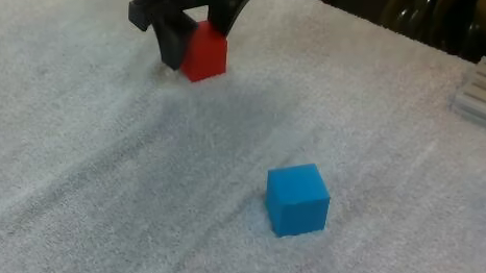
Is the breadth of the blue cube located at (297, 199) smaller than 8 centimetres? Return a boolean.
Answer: true
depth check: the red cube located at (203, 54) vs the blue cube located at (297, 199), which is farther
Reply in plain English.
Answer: The red cube is the farther one.
